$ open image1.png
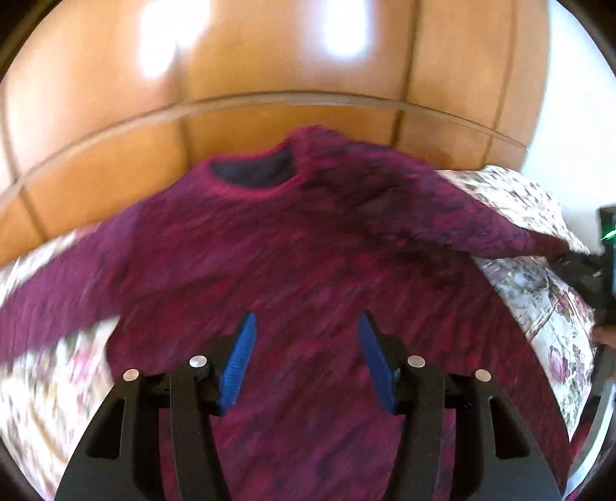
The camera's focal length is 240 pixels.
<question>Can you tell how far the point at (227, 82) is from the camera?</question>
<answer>25.9 centimetres</answer>
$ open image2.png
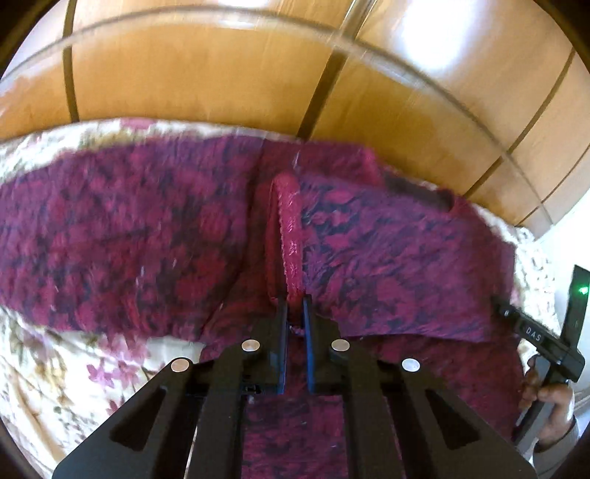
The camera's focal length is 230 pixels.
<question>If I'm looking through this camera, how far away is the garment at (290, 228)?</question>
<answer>12.3 centimetres</answer>
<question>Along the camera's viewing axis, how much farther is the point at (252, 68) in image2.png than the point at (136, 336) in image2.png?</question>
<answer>10.5 centimetres</answer>
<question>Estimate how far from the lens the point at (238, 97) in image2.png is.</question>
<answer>24.3 centimetres</answer>
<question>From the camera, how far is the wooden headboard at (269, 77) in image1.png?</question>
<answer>27.2 centimetres</answer>
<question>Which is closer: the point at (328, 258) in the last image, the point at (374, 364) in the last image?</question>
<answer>the point at (374, 364) in the last image</answer>
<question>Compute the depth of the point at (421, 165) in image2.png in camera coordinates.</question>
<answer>33.1 centimetres</answer>
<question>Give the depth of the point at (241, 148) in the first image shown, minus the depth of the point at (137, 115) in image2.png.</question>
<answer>11.0 centimetres</answer>
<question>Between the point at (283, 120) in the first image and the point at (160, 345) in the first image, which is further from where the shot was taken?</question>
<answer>the point at (283, 120) in the first image</answer>
